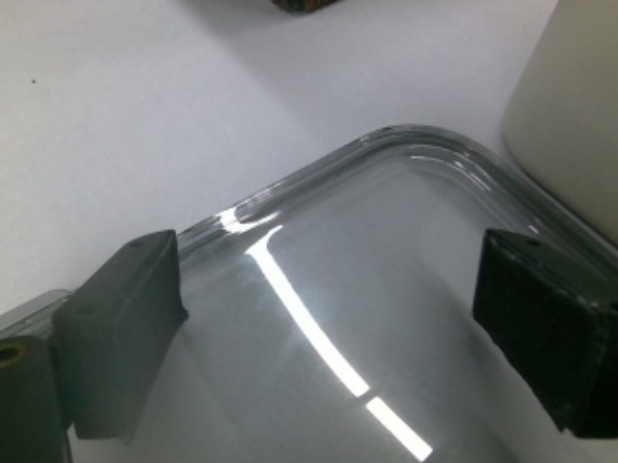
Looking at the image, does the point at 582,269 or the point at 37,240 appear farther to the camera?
the point at 37,240

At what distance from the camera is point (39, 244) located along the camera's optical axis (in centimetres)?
11.6

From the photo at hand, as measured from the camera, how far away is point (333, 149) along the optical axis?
13.7cm

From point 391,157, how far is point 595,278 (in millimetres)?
75

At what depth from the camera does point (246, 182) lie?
5.10 inches

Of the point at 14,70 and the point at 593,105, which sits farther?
the point at 14,70

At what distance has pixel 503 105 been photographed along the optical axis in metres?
0.15

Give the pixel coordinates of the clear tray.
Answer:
(346, 290)

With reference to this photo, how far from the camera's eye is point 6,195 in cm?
12.4

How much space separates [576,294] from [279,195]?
3.23 inches

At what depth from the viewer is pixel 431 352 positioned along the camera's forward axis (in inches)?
4.16

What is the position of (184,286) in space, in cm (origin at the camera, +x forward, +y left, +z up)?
(11.2, 3.4, -1.5)

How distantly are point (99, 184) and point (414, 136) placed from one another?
10.1 centimetres

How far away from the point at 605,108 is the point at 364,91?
7.4 cm

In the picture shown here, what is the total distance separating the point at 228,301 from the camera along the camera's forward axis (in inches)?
4.34

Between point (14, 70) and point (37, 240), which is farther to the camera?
point (14, 70)

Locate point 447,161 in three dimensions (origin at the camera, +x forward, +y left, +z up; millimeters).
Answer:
(133, -43, 22)

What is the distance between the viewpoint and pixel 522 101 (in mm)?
126
